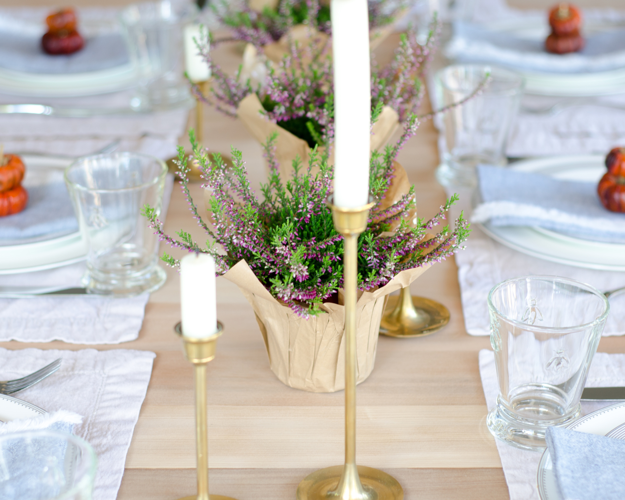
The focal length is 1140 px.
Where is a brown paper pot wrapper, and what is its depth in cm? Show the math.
Position in the image: (316, 333)
Endpoints: (259, 326), (376, 339)
Size in the image = sqrt((376 - 259)^2 + (339 - 326)^2) = 118 px
Physical size ≈ 9.2 cm
Depth = focal length * physical size / size in the image = 1140 * 9.2 / 118 = 88.9 cm
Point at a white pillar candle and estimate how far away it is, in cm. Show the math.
Position in the image: (198, 296)
Endpoints: (197, 253), (199, 338)
Size in the image = sqrt((199 - 197)^2 + (338 - 253)^2) = 85 px
Physical size ≈ 5.3 cm
Depth = focal length * physical size / size in the image = 1140 * 5.3 / 85 = 71.1 cm
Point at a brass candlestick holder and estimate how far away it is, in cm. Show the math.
Position in the image: (412, 316)
Endpoints: (382, 317), (448, 314)
Size in the image = sqrt((448 - 382)^2 + (317 - 314)^2) = 66 px
Physical size ≈ 6.0 cm
Depth = focal length * physical size / size in the image = 1140 * 6.0 / 66 = 103.6 cm
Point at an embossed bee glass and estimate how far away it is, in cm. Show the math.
Position in the image: (541, 353)
Endpoints: (522, 447), (557, 277)
Size in the image = sqrt((557 - 522)^2 + (447 - 277)^2) = 174 px
Physical size ≈ 13.2 cm
Depth = focal length * physical size / size in the image = 1140 * 13.2 / 174 = 86.5 cm
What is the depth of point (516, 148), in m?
1.404
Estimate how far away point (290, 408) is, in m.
0.907
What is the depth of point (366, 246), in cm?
88.2
